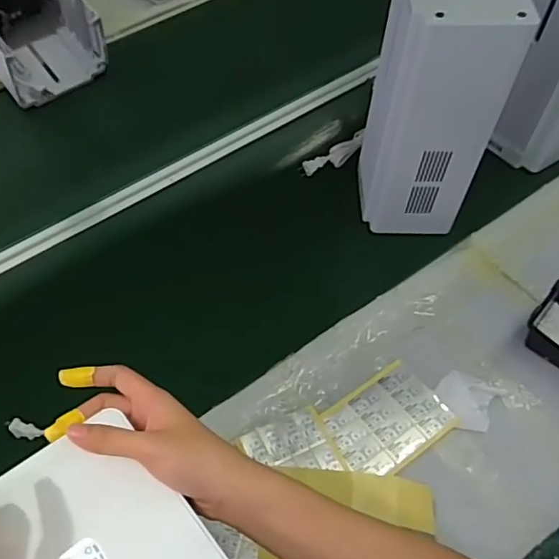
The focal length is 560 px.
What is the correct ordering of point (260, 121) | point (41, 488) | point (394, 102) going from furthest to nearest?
point (260, 121) > point (394, 102) > point (41, 488)

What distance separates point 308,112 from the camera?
1.123 metres

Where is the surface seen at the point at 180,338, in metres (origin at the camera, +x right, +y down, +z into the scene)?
(-0.174, 0.107, 0.961)

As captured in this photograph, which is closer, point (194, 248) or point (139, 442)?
point (139, 442)

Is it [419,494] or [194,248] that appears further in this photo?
[194,248]

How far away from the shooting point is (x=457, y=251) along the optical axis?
3.093 feet

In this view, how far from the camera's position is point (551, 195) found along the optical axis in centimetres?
108.2

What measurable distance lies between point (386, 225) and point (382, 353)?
0.238 metres

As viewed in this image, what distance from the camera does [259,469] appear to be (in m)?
0.357

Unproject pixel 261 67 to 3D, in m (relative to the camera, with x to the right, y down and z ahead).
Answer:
(-0.063, -0.612, 1.749)

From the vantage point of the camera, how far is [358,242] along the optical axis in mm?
1003

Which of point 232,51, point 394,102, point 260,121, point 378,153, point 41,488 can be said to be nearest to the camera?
point 41,488

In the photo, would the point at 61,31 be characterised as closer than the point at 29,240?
No

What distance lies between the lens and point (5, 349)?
877 millimetres

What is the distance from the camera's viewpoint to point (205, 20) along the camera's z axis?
1753 millimetres

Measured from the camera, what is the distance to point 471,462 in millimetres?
746

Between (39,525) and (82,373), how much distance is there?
109mm

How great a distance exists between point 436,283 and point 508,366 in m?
0.157

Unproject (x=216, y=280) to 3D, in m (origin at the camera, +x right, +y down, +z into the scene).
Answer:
(-0.112, 0.007, 0.974)

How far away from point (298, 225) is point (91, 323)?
391mm

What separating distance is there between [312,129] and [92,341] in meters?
0.554

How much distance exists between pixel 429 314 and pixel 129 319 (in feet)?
1.601

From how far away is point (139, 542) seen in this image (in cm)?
33.4
